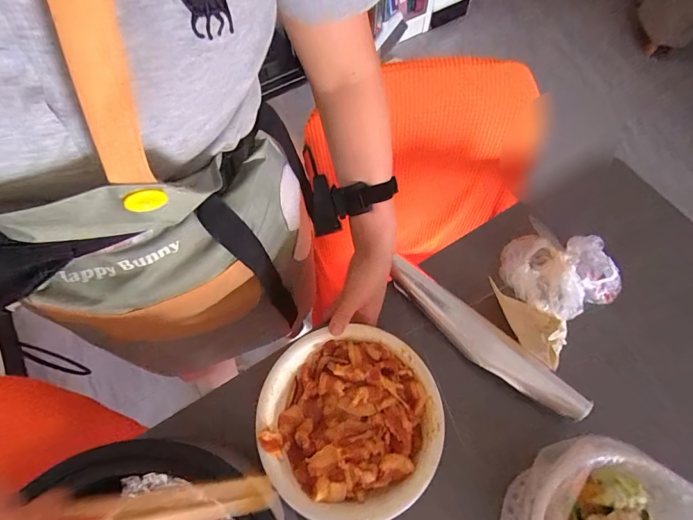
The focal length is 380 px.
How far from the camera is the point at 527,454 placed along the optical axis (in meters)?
0.501

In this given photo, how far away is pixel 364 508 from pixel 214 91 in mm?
407

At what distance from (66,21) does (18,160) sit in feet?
0.288

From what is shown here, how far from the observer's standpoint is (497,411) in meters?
0.535

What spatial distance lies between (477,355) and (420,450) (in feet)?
0.493

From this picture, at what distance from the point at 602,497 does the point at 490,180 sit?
47.4 centimetres

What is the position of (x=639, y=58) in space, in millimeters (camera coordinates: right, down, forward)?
(1345, -923, 1744)

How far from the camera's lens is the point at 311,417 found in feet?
1.475

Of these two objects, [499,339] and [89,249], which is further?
[499,339]

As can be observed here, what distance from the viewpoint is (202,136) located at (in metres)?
0.253

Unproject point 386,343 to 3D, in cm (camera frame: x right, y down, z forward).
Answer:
(4.8, 10.1, 45.3)

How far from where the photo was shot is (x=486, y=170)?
25.69 inches

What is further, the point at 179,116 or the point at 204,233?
the point at 204,233

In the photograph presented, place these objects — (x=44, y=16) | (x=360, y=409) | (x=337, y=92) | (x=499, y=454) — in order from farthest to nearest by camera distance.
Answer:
(x=499, y=454) > (x=360, y=409) > (x=337, y=92) > (x=44, y=16)

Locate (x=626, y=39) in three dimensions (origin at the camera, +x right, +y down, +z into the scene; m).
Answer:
(1.337, -1.054, 1.818)

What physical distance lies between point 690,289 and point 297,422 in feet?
2.516

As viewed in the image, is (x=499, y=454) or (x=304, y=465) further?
(x=499, y=454)

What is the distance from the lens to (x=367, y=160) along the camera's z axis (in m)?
0.424

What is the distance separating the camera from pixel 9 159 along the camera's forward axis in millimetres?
202

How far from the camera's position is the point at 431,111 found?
0.667 m

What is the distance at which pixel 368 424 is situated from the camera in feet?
1.450

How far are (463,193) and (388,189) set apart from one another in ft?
1.004

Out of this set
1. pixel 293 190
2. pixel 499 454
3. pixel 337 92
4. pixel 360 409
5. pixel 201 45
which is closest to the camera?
pixel 201 45
